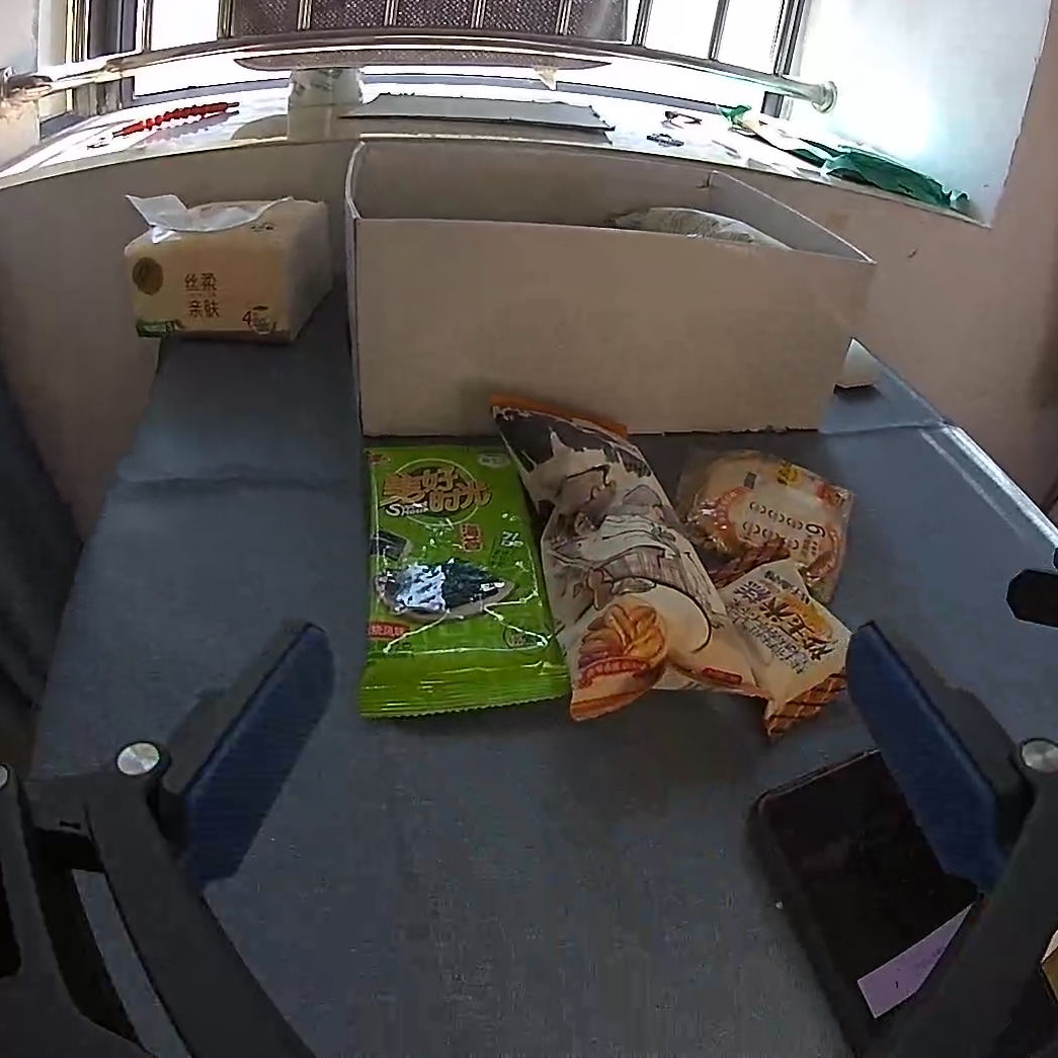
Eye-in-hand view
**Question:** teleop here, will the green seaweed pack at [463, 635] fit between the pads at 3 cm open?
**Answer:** No

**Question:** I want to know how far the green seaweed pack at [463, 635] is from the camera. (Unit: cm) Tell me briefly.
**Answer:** The camera is 21.3 cm from the green seaweed pack at [463, 635].

